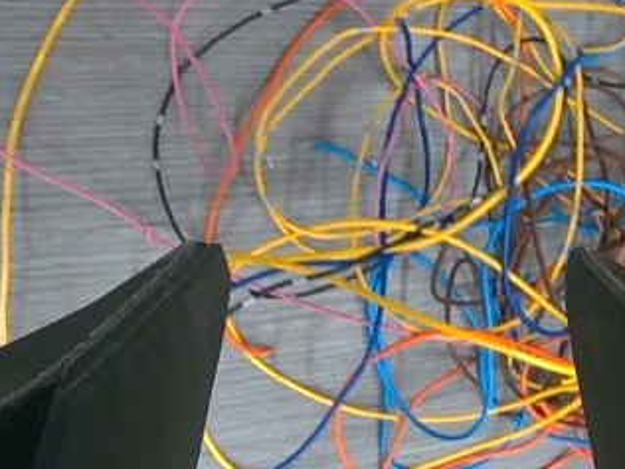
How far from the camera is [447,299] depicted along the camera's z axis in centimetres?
27.5

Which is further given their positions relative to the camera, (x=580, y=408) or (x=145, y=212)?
(x=580, y=408)

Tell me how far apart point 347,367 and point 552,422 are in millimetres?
85

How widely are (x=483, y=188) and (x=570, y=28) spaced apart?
0.06 meters

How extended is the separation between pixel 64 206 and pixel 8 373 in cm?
15.5

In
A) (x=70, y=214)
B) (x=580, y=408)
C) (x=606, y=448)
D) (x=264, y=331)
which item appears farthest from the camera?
(x=580, y=408)

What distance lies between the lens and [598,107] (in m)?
0.27

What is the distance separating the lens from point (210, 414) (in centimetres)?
27.1

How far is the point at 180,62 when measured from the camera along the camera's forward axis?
23.3 cm

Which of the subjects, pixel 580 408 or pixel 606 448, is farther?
pixel 580 408

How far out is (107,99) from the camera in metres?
0.23

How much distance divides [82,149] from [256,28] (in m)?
0.06

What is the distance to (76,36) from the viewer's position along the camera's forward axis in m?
0.23

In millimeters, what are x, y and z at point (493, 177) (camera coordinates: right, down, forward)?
(62, -20, 259)

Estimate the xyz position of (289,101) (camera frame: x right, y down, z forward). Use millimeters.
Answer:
(-7, -42, 244)

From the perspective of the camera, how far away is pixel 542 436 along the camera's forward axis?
12.06 inches

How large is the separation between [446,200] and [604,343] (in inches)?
5.80

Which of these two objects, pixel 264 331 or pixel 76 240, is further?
pixel 264 331

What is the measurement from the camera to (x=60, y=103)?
0.23 metres

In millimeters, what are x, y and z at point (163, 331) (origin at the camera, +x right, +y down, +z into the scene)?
(-21, 14, 116)

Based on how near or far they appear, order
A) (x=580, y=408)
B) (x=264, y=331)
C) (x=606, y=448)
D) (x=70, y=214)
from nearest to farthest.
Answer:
1. (x=606, y=448)
2. (x=70, y=214)
3. (x=264, y=331)
4. (x=580, y=408)

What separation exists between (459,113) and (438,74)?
0.02 metres

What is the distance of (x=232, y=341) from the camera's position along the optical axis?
0.26 metres
